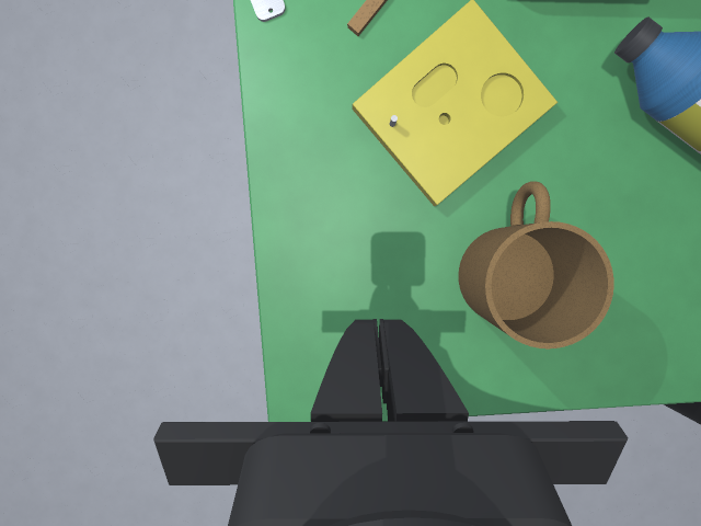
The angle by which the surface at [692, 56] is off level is 35°.
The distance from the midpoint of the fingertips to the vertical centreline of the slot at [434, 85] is 0.17 m.
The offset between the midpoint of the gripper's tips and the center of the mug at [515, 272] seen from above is 0.13 m.
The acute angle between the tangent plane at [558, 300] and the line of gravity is 1°.
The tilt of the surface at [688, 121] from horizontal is 74°.
